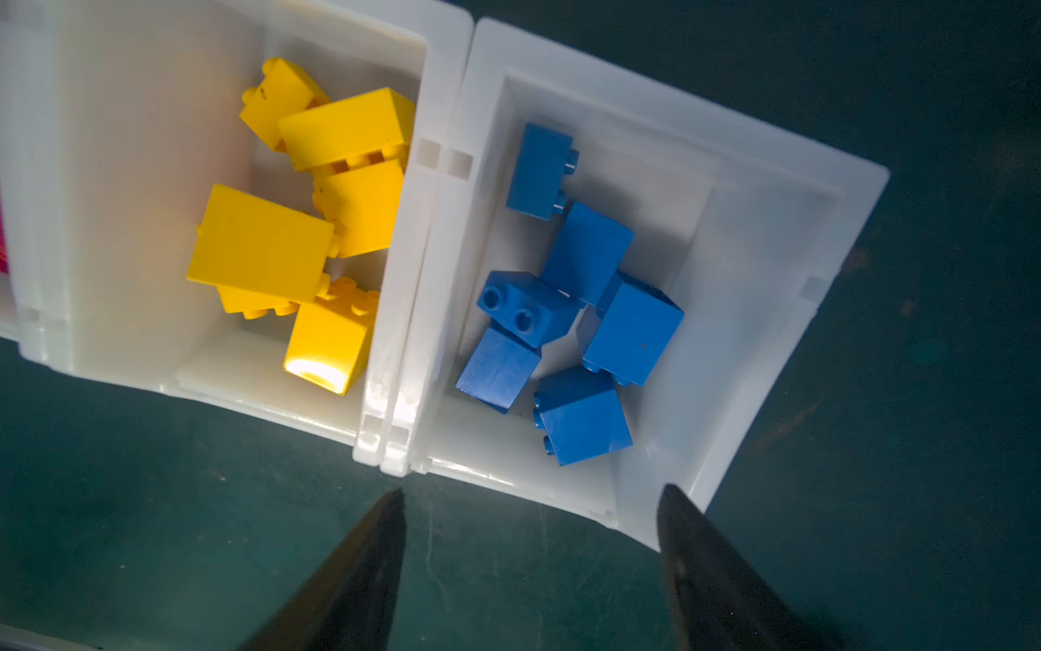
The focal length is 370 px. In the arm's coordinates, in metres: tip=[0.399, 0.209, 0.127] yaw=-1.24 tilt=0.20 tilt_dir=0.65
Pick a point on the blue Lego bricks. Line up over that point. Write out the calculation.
Blue Lego bricks: at (551, 315)
Going straight down, the gripper lands at: (528, 360)
Error right in the image ≈ 0.010 m
Error up in the image ≈ 0.027 m
Image right, in the arm's axes = (cos(yaw), sin(yaw)) = (cos(-1.24), sin(-1.24)) = (0.325, -0.946)
Image up, in the arm's axes = (-sin(yaw), cos(yaw)) = (0.946, 0.325)
Move = error right × image right + error up × image up = 0.010 × (0.325, -0.946) + 0.027 × (0.946, 0.325) = (0.029, -0.001) m
Target = tip + move = (0.399, 0.209) + (0.029, -0.001) = (0.428, 0.208) m
Distance to move = √(0.029² + (-0.001)²) = 0.029 m
Lined up to begin with (within 0.02 m)? 0.029 ≥ 0.02, so no
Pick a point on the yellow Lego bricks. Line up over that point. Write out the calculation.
Yellow Lego bricks: at (315, 225)
Going straight down, the gripper lands at: (528, 360)
Error right in the image ≈ -0.084 m
Error up in the image ≈ 0.061 m
Image right, in the arm's axes = (cos(yaw), sin(yaw)) = (cos(-1.24), sin(-1.24)) = (0.325, -0.946)
Image up, in the arm's axes = (-sin(yaw), cos(yaw)) = (0.946, 0.325)
Move = error right × image right + error up × image up = -0.084 × (0.325, -0.946) + 0.061 × (0.946, 0.325) = (0.030, 0.099) m
Target = tip + move = (0.399, 0.209) + (0.030, 0.099) = (0.429, 0.308) m
Distance to move = √(0.030² + 0.099²) = 0.103 m
Lined up to begin with (within 0.02 m)? 0.103 ≥ 0.02, so no
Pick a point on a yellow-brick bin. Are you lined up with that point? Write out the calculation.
Yellow-brick bin: at (113, 168)
Going straight down, the gripper lands at: (528, 360)
Error right in the image ≈ -0.139 m
Error up in the image ≈ 0.081 m
Image right, in the arm's axes = (cos(yaw), sin(yaw)) = (cos(-1.24), sin(-1.24)) = (0.325, -0.946)
Image up, in the arm's axes = (-sin(yaw), cos(yaw)) = (0.946, 0.325)
Move = error right × image right + error up × image up = -0.139 × (0.325, -0.946) + 0.081 × (0.946, 0.325) = (0.031, 0.158) m
Target = tip + move = (0.399, 0.209) + (0.031, 0.158) = (0.430, 0.367) m
Distance to move = √(0.031² + 0.158²) = 0.161 m
Lined up (within 0.02 m)? 0.161 ≥ 0.02, so no
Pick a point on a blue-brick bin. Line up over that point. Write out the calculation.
Blue-brick bin: at (760, 254)
Going straight down, the gripper lands at: (528, 360)
Error right in the image ≈ 0.083 m
Error up in the image ≈ 0.055 m
Image right, in the arm's axes = (cos(yaw), sin(yaw)) = (cos(-1.24), sin(-1.24)) = (0.325, -0.946)
Image up, in the arm's axes = (-sin(yaw), cos(yaw)) = (0.946, 0.325)
Move = error right × image right + error up × image up = 0.083 × (0.325, -0.946) + 0.055 × (0.946, 0.325) = (0.079, -0.061) m
Target = tip + move = (0.399, 0.209) + (0.079, -0.061) = (0.478, 0.148) m
Distance to move = √(0.079² + (-0.061)²) = 0.100 m
Lined up to begin with (within 0.02 m)? 0.100 ≥ 0.02, so no
